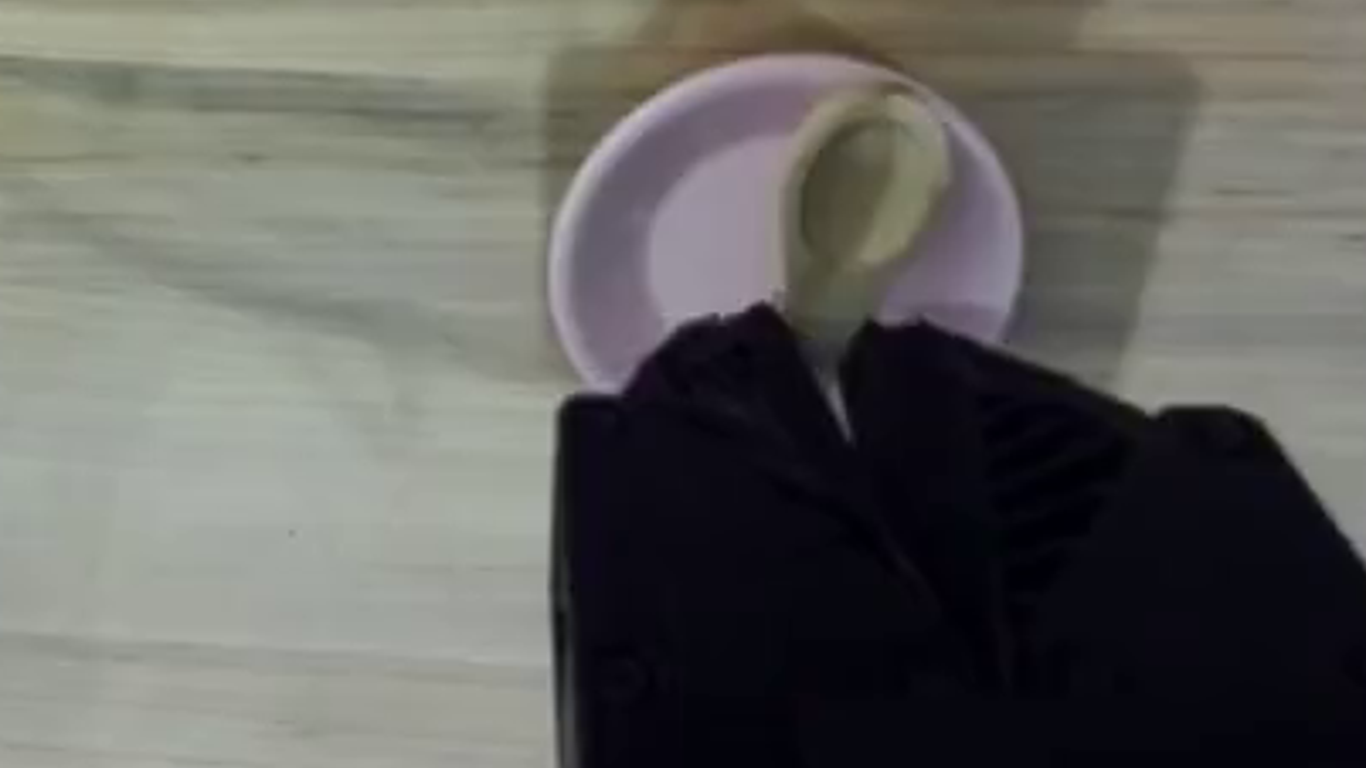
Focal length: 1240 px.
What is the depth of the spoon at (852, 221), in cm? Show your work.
Real size ≈ 2.3 cm
Endpoints: (784, 185), (908, 250)
Size in the image = sqrt((908 - 784)^2 + (250 - 185)^2) = 140 px
Distance = focal length * real size / size in the image = 1240 * 2.3 / 140 = 20.4 cm
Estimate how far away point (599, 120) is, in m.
0.209
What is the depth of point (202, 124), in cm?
21.3
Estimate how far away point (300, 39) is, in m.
0.205
